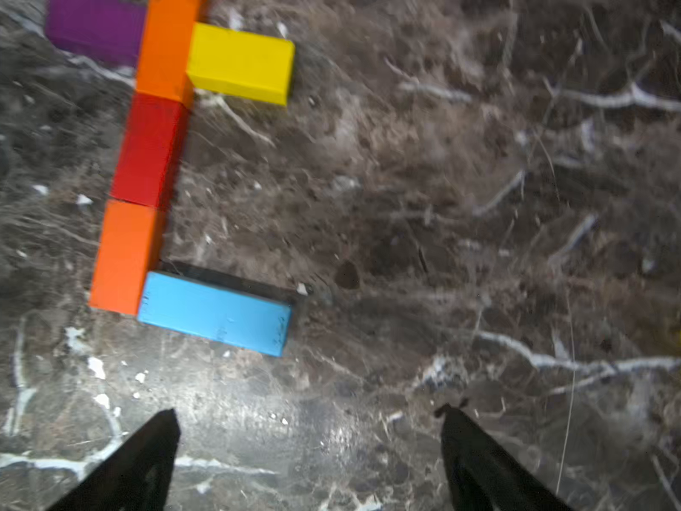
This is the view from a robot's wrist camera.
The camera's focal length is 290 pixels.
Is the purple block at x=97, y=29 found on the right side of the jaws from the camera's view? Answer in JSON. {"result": false}
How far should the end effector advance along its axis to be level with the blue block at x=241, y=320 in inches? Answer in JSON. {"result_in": 2.9}
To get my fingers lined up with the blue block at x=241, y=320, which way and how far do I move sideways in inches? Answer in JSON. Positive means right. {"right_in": -1.5}
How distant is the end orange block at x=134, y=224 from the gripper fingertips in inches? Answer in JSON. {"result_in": 5.7}
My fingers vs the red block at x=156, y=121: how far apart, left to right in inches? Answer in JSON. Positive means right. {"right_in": -3.5}
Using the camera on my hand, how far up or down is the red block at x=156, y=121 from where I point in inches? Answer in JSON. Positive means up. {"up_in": 3.2}
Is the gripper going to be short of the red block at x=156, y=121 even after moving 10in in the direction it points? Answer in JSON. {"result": false}
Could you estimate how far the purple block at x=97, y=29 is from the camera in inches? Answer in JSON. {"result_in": 6.7}
